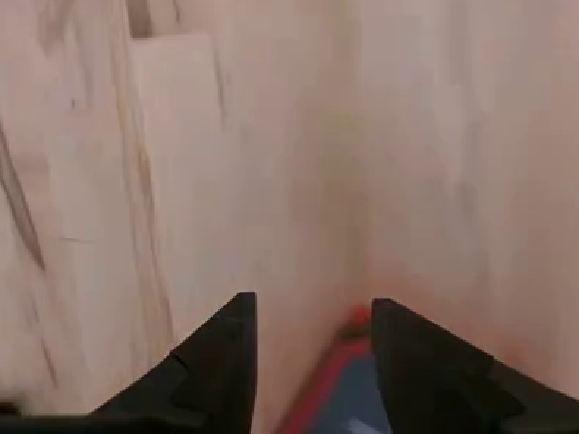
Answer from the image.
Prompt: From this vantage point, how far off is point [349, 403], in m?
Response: 0.194 meters

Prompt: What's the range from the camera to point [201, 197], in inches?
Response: 7.7 inches

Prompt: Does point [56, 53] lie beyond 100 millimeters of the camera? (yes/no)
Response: Yes

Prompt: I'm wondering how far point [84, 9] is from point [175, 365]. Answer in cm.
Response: 17.3 centimeters

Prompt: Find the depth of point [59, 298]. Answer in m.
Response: 0.211 meters

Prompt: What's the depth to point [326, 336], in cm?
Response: 20.0 centimeters

